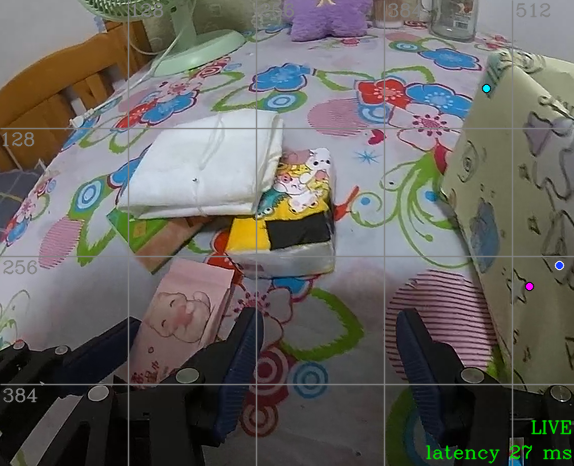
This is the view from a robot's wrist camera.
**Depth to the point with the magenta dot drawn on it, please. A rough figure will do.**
It's 0.08m away.

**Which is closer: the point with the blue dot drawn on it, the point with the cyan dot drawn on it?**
The point with the blue dot drawn on it is closer to the camera.

